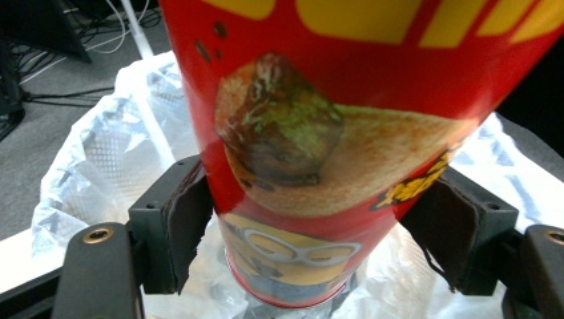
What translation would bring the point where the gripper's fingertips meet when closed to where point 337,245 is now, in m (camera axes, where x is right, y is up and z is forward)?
(0.005, -0.014, -0.040)

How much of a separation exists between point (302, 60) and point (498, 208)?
65 mm

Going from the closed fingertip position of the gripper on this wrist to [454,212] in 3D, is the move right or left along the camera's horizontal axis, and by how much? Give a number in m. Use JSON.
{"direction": "right", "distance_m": 0.036}

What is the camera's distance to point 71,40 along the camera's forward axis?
51.60 inches

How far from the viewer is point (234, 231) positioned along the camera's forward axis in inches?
3.22

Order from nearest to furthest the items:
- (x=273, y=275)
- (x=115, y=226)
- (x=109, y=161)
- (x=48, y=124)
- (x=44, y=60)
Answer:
(x=115, y=226) → (x=273, y=275) → (x=109, y=161) → (x=48, y=124) → (x=44, y=60)

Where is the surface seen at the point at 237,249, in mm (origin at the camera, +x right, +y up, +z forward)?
(-14, -28, 90)

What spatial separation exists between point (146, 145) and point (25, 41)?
1.82 m

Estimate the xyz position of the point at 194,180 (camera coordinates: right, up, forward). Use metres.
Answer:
(-0.025, -0.006, 0.084)

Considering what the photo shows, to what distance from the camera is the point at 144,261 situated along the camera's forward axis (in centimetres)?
6.8

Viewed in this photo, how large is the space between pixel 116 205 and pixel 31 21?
1680 mm

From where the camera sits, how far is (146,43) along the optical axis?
162.6 cm

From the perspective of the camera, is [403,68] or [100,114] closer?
[403,68]

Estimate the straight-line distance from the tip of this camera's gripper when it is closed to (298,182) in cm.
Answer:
6.0

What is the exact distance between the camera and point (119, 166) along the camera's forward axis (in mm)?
168

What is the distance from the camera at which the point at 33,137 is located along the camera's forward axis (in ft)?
4.18

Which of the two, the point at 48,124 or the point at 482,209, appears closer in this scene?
the point at 482,209

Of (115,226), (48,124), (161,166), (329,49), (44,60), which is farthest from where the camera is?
(44,60)

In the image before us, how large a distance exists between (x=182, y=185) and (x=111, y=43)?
78.11 inches

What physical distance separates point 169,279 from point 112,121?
0.13 meters

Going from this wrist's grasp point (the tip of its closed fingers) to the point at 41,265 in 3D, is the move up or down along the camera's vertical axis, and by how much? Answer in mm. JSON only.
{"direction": "down", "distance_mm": 33}

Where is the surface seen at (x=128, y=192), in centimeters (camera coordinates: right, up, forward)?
(-9.4, -2.0, 17.5)

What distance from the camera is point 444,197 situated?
0.08 meters

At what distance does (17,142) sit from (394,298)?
1626mm

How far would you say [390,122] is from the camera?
0.04 m

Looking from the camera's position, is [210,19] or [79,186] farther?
[79,186]

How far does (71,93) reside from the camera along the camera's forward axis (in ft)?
4.64
